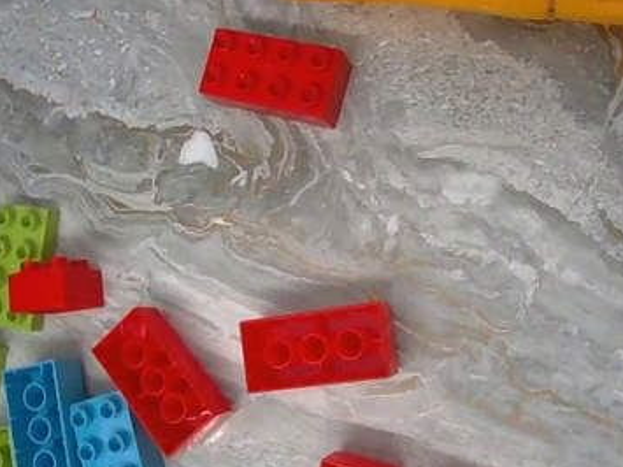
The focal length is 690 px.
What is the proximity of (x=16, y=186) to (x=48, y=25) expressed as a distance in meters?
0.09

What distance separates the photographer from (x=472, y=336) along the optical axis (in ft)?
0.95

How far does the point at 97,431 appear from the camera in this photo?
32.1 centimetres

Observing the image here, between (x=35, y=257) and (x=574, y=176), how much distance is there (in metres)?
0.26

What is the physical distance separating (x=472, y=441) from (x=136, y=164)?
211mm

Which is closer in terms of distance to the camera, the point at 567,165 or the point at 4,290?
the point at 567,165

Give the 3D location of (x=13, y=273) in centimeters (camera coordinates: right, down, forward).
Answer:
(-15.3, 2.1, 35.5)

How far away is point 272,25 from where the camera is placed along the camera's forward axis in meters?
0.34

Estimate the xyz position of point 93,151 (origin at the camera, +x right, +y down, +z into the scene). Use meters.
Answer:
(-0.113, -0.042, 0.362)

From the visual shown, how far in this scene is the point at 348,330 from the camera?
28.4 cm

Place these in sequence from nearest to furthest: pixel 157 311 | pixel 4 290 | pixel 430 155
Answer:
pixel 430 155
pixel 157 311
pixel 4 290

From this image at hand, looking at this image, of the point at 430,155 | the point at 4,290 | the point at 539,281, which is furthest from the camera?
the point at 4,290

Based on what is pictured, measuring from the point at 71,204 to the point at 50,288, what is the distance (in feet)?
0.18

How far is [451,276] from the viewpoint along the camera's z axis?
29.6 centimetres

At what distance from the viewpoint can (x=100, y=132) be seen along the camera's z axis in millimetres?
362

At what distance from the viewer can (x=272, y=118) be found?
332 millimetres

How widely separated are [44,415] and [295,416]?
123 millimetres

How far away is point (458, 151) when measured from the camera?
30.2 centimetres

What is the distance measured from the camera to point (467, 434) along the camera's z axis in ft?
0.94

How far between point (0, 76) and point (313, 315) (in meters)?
0.23

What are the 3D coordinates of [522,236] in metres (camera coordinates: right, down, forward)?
(0.089, 0.001, 0.288)

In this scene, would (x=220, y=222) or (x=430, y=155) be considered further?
(x=220, y=222)
